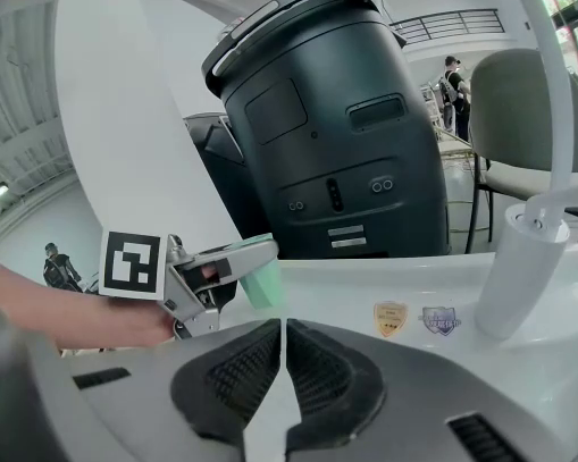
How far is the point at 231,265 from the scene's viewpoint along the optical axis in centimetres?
16.9

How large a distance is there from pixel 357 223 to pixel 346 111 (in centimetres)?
26.6

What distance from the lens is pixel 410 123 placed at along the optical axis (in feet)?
0.941

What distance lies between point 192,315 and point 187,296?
0.81 inches

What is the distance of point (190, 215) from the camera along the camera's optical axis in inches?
12.43

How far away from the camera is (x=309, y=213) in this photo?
0.479 meters

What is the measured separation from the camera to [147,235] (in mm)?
129

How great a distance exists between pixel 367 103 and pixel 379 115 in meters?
0.035

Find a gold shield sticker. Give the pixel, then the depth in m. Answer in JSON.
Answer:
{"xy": [390, 318], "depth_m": 0.168}

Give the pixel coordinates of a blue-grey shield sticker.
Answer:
[442, 320]

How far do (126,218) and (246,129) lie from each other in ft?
1.222

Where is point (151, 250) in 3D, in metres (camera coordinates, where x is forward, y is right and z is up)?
(0.128, -0.123, -0.017)

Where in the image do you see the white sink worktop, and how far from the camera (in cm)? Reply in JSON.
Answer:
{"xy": [360, 279], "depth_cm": 22.2}

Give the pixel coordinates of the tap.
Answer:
(513, 273)

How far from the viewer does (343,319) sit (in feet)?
0.635

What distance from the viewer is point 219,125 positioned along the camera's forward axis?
2.310 feet

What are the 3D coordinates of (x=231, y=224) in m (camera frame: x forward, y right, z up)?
(0.398, -0.138, 0.017)

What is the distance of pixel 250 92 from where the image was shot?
1.221 ft

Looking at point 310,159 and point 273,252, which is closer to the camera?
point 273,252

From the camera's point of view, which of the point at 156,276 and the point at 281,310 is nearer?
the point at 156,276

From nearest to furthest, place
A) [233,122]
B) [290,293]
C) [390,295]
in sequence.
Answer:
1. [390,295]
2. [290,293]
3. [233,122]
